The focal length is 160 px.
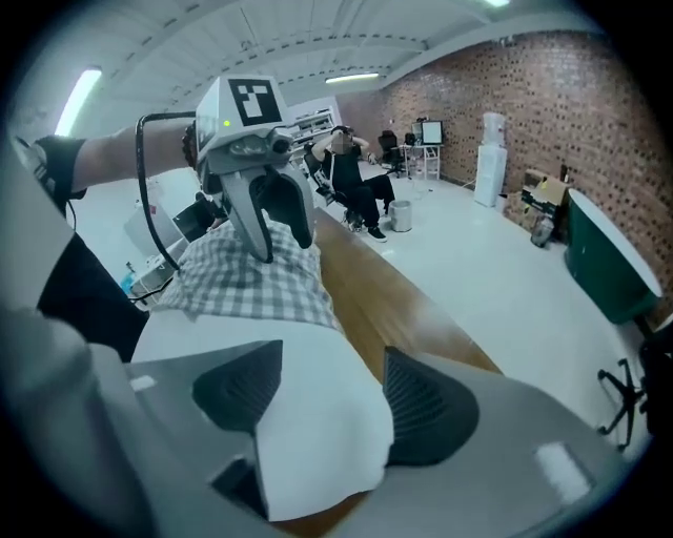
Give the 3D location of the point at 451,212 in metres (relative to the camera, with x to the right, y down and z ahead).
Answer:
(1.540, -0.666, 1.800)

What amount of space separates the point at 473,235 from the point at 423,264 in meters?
0.77

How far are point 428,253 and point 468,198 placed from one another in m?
1.63

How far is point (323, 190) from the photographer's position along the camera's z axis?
174.9 cm

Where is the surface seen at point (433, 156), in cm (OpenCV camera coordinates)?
(194.8, -212.2, 252.7)

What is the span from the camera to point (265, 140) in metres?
0.14

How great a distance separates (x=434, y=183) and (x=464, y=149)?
2.796 feet

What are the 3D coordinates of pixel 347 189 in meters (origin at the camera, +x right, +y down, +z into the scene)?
(0.132, -0.803, 1.660)

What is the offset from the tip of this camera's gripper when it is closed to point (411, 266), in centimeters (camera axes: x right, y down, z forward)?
(67.9, -2.2, 122.9)

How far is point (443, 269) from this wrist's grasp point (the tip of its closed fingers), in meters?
1.44

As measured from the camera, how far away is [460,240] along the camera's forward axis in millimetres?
1406

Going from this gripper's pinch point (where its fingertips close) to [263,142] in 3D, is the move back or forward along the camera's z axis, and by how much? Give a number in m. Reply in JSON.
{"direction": "forward", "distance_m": 0.029}

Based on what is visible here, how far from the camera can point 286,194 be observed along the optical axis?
0.19 metres

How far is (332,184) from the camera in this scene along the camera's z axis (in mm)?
1684

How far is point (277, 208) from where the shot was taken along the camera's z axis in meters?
0.21

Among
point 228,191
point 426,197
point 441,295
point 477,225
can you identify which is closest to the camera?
point 228,191

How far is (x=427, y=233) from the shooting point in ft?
5.30

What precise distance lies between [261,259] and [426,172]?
3709 millimetres

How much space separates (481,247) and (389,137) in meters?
3.29

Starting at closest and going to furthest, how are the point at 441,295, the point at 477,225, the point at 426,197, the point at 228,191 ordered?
the point at 228,191
the point at 441,295
the point at 477,225
the point at 426,197

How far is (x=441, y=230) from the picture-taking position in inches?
62.82

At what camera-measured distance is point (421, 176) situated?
2964 mm

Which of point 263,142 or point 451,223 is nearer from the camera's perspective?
point 263,142

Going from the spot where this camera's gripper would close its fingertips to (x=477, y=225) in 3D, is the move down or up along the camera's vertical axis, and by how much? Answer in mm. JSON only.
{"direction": "up", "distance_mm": 494}

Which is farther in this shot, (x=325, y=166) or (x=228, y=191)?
(x=325, y=166)

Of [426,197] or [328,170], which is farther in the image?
[426,197]

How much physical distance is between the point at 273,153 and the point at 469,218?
2.33 metres
